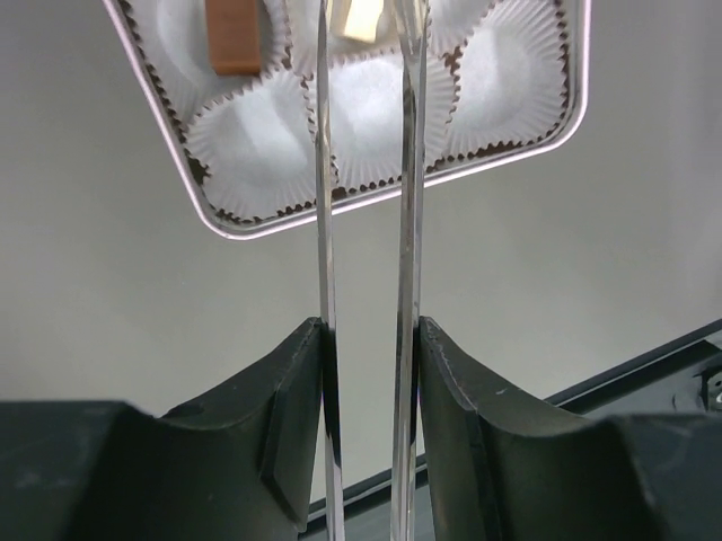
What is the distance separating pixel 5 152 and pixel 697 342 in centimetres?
50.7

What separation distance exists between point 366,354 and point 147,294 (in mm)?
148

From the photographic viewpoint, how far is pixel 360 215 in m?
0.26

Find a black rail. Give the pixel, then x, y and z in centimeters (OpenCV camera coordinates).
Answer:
[654,361], at (25.1, 7.8, 38.0)

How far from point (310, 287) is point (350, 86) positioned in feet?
0.40

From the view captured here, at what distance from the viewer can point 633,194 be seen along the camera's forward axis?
0.29 metres

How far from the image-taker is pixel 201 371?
295mm

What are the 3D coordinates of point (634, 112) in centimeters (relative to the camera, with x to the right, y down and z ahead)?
(16.1, -9.6, 26.3)

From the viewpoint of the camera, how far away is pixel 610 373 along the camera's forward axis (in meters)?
0.38

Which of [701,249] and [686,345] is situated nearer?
[701,249]

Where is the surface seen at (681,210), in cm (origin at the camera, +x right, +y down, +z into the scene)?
(22.1, -4.3, 30.5)

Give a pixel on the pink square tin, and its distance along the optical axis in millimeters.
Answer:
(339, 206), 205 millimeters

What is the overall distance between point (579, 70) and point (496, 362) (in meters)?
0.22

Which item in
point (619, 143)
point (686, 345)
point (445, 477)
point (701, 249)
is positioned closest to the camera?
point (445, 477)

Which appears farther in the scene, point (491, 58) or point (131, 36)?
point (491, 58)

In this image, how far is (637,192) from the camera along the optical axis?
0.29 meters

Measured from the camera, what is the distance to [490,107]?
0.749ft

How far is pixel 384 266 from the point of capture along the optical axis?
282 millimetres

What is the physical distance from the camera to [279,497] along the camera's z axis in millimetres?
80
